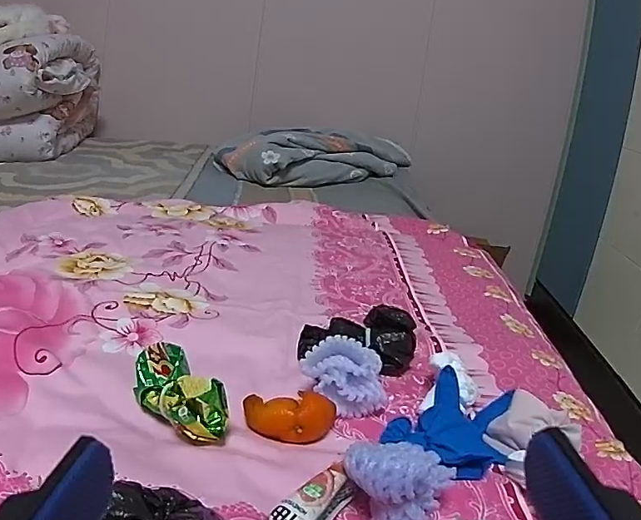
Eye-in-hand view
Let me check the distance from the spot at pixel (x=196, y=512) to the spot at pixel (x=301, y=517).
[A] 0.2 ft [B] 0.1 ft
=> [A]
distance from camera to the spot at pixel (x=413, y=202)?
[A] 1.9 ft [B] 4.3 ft [C] 9.4 ft
=> [B]
Could you check which is nearer to the camera, the spot at pixel (x=637, y=422) or the spot at pixel (x=196, y=512)?
[A] the spot at pixel (x=637, y=422) [B] the spot at pixel (x=196, y=512)
=> [B]
Guess how far the spot at pixel (x=254, y=71) is from the lens.
[A] 12.0 ft [B] 51.1 ft [C] 24.8 ft [D] 5.8 ft
=> [D]
